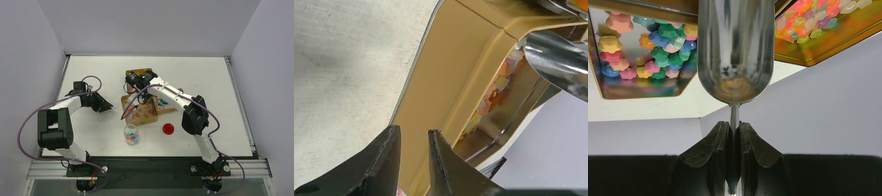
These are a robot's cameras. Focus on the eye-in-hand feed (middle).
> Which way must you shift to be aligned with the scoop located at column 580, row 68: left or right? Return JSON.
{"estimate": "right"}
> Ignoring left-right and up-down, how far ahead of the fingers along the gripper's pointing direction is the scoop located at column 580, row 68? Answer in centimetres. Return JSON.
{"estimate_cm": 7}
